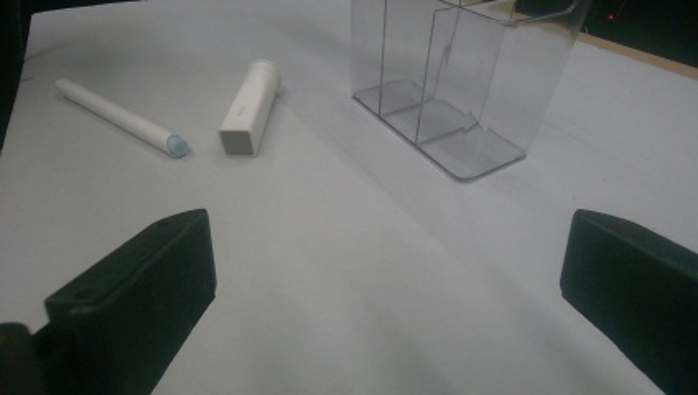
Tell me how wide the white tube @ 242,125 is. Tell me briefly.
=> Somewhere near 2.2 cm.
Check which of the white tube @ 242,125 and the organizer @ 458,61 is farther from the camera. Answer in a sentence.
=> It would be the white tube.
